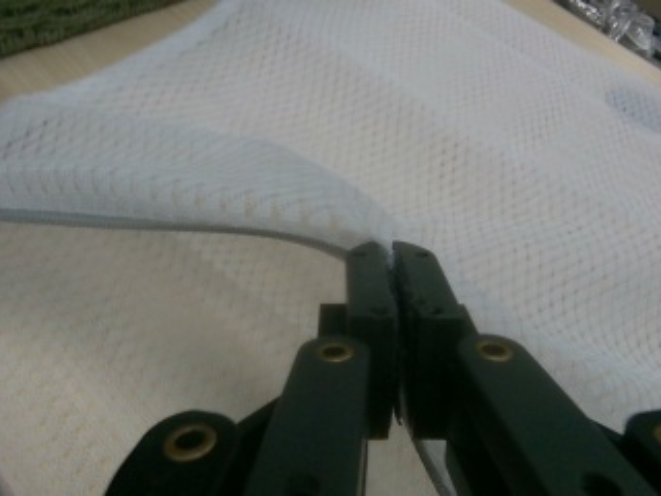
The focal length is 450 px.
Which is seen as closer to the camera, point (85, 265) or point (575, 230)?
point (85, 265)

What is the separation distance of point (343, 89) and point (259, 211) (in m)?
0.144

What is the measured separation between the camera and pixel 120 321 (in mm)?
168

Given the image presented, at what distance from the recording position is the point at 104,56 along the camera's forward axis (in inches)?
9.74

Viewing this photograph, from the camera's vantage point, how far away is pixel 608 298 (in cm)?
21.1

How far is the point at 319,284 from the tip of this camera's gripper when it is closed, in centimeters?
7.9

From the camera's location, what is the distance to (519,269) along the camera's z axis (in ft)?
0.685

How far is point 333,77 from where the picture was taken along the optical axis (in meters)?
0.267

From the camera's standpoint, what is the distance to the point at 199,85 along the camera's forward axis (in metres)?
0.245

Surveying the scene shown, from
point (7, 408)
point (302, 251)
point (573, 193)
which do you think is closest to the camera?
point (7, 408)

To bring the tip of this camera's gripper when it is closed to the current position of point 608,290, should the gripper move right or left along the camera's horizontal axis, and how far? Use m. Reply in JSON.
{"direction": "right", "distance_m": 0.123}

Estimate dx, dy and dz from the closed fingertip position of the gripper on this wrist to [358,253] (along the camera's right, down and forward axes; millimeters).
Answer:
(-6, -5, -4)

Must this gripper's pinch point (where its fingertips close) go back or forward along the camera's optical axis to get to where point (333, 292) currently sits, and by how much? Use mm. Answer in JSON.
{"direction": "forward", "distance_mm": 76}

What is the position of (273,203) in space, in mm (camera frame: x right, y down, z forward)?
(-18, -14, 147)

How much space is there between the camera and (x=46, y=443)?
14.3 cm

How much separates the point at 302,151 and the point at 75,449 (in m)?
0.158

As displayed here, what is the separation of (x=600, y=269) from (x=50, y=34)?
30.9cm

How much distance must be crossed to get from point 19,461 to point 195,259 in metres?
0.087

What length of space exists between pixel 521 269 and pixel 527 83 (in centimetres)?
16.5

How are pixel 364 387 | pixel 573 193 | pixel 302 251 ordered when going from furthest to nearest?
pixel 573 193
pixel 302 251
pixel 364 387

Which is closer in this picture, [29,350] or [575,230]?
[29,350]

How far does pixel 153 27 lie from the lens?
10.56 inches

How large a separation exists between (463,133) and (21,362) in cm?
23.8

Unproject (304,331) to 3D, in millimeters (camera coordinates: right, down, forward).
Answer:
(-10, 33, 176)

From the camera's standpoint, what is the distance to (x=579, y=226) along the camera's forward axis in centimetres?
23.3

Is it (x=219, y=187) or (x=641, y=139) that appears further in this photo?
(x=641, y=139)

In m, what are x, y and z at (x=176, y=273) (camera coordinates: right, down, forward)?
(-0.062, 0.010, 0.183)
